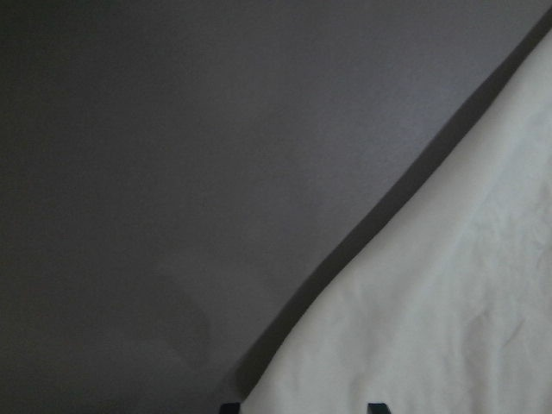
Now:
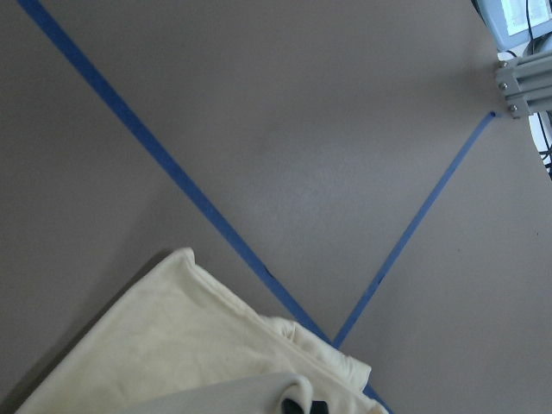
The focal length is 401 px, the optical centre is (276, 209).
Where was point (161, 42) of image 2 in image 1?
out of view
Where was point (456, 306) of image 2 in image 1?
out of view
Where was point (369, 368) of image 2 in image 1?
out of view
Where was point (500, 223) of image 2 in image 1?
out of view
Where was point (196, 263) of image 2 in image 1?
out of view
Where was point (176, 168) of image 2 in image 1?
out of view
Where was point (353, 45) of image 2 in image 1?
out of view
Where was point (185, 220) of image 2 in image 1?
out of view
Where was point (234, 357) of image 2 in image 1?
out of view
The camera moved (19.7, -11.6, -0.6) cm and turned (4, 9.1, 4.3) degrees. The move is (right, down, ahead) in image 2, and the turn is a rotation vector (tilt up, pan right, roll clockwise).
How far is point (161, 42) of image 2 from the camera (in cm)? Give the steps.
Match in image 1: out of view, so can't triangulate
Depth by eye ≈ 27.9 cm
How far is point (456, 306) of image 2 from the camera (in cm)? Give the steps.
Match in image 1: out of view, so can't triangulate
Depth by eye ≈ 45.2 cm
